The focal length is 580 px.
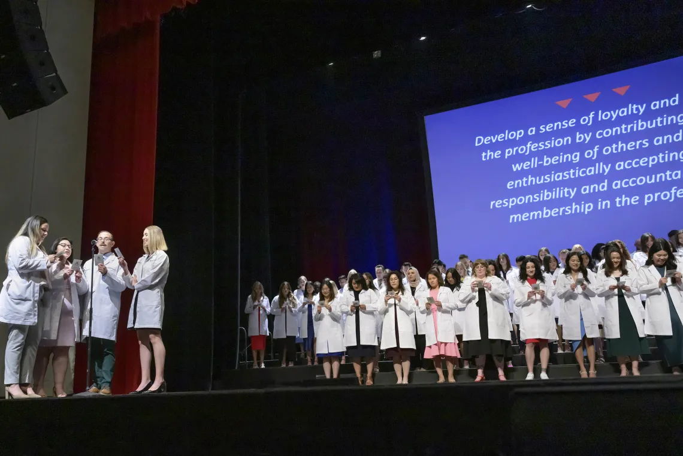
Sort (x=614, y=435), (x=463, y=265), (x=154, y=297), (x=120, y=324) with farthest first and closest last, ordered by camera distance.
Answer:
(x=463, y=265) > (x=120, y=324) > (x=154, y=297) > (x=614, y=435)

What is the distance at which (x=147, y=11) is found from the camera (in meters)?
7.11

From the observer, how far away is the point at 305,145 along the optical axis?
37.2 ft

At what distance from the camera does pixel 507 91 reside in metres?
9.36

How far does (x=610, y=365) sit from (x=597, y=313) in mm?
608

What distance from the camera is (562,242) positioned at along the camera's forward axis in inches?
333

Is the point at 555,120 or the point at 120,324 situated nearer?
the point at 120,324

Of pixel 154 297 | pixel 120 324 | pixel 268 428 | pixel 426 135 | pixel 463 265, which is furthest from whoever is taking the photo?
pixel 426 135

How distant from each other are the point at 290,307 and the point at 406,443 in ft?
19.9

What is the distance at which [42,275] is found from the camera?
16.0ft

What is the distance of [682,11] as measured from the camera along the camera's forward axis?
7.72m

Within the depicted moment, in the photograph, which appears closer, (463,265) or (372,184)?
(463,265)

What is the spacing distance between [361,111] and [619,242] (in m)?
6.04

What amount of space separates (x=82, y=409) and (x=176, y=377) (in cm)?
331

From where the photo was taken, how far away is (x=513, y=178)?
8.95m

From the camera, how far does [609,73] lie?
8.45 metres

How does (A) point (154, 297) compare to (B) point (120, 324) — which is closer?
(A) point (154, 297)

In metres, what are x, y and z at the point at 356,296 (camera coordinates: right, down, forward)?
(0.17, 0.81, 6.86)

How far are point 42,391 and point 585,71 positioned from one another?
8.27m

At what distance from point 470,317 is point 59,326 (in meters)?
4.00

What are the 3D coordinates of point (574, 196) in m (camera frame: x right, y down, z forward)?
(3.37, -0.46, 8.38)

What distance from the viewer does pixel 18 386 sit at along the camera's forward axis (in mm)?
4566

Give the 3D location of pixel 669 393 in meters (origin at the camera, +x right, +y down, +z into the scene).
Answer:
(1.24, 0.62, 2.18)
